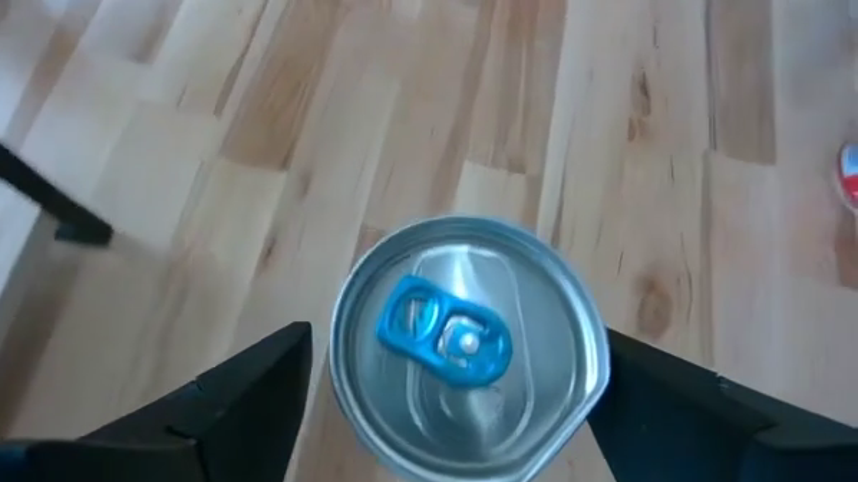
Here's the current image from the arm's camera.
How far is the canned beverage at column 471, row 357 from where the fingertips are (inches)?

~0.8in.

